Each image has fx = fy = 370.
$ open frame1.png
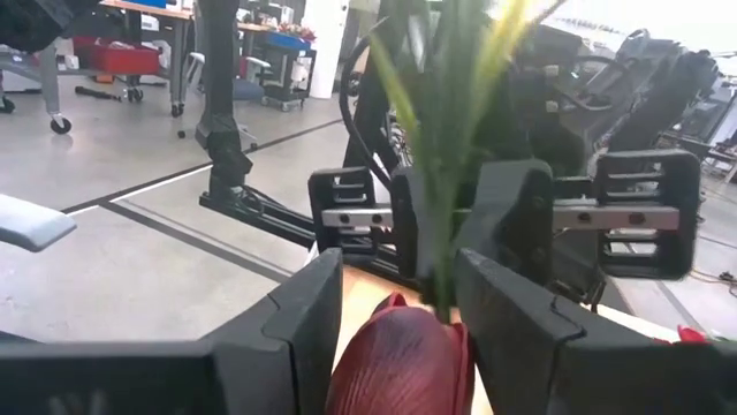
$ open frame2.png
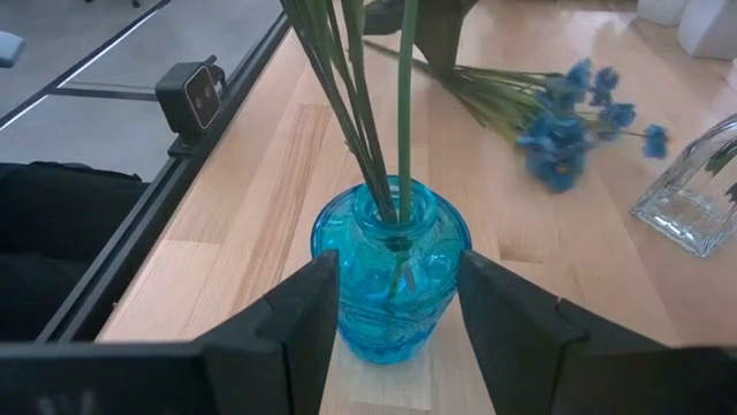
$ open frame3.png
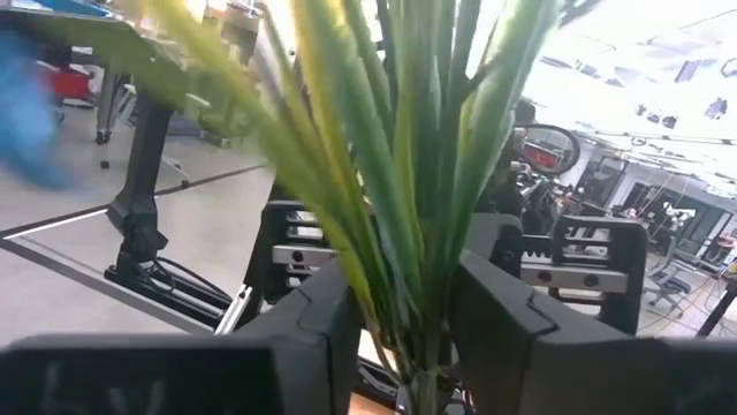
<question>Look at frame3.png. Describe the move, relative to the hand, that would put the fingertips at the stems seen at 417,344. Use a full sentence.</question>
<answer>The arm brings its fingertips to the stems seen at 417,344 by translating the gripper 0.1 inches right, 0.6 inches down and 0.6 inches back.</answer>
